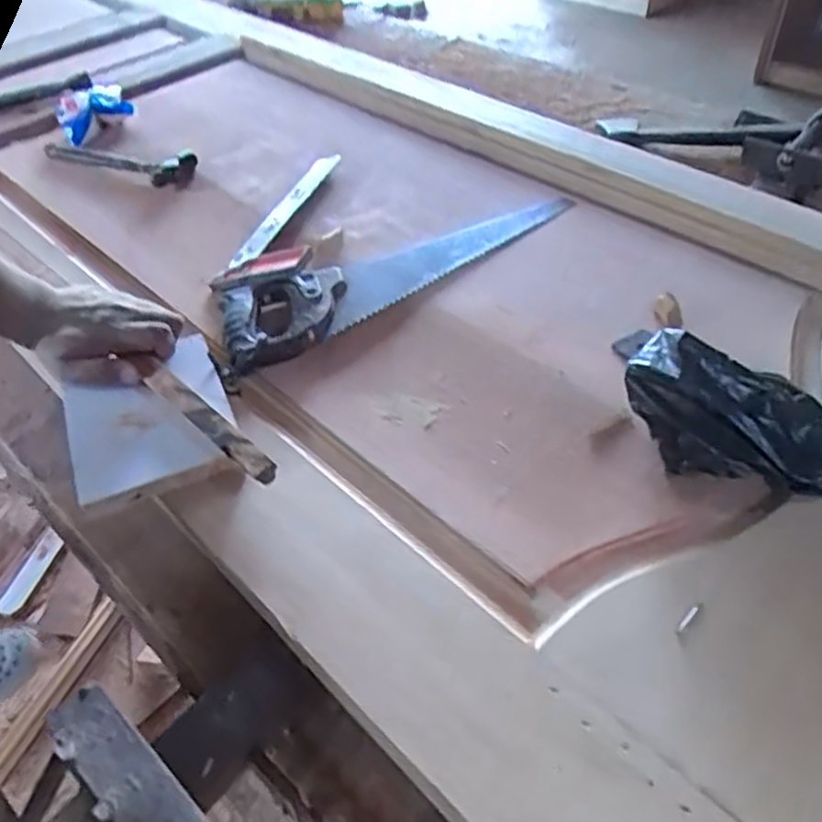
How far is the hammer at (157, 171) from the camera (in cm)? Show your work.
Opposite edges: (46, 155), (197, 164)
Actual size parallel to the image plane ≈ 22.7 cm
Apparent size = √((197 - 46)² + (164 - 155)²) = 151 px
Focal length ≈ 710 px
Depth = focal length × actual size / apparent size = 710 × 22.7 / 151 = 106.7 cm
